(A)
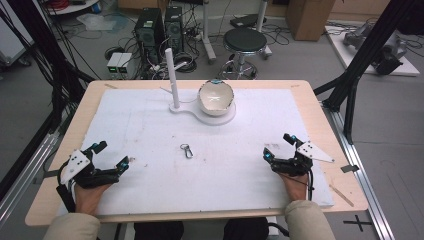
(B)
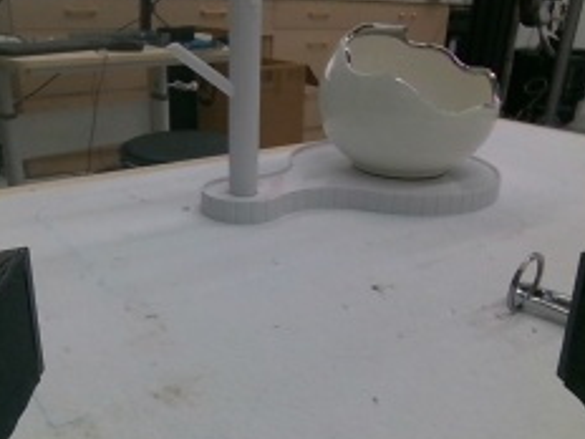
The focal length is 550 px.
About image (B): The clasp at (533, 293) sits 28 centimetres from the camera.
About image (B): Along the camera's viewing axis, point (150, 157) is 120 centimetres out.
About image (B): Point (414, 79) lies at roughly 48 centimetres from the camera.
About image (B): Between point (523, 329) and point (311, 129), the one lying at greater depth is point (311, 129).
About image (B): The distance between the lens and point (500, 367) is 23 centimetres.
